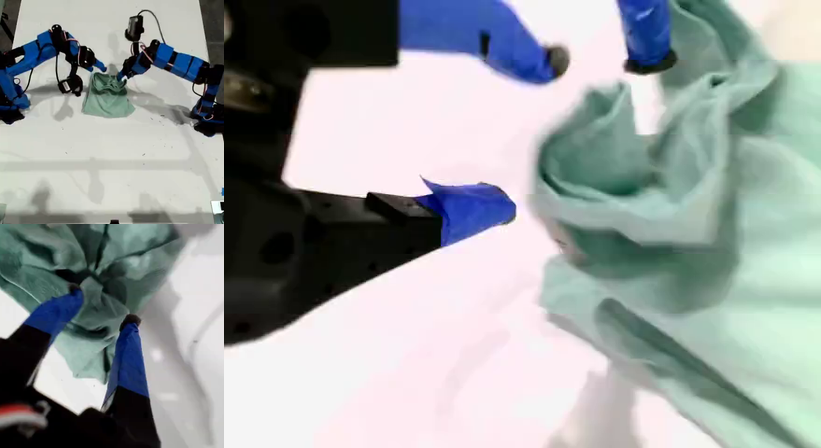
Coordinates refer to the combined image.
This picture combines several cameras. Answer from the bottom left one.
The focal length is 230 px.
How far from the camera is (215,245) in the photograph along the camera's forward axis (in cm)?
20.6

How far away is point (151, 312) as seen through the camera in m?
0.247

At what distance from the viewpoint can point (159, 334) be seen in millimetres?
250

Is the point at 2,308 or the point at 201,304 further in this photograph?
the point at 2,308

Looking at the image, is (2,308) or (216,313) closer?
(216,313)

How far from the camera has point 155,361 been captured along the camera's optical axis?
0.262 meters

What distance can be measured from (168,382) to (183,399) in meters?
0.026

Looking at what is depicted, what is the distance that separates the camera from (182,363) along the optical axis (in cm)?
25.0

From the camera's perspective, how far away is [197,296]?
0.224 metres

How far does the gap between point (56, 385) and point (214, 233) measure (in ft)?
0.894

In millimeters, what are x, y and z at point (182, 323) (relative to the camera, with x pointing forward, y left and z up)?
(237, -73, 13)

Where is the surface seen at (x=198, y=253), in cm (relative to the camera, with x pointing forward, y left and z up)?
(21.3, -8.1, 7.7)

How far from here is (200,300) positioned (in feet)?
0.734

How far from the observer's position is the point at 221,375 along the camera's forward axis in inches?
9.36

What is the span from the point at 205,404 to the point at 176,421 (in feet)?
0.142

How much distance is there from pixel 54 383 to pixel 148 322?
173 millimetres
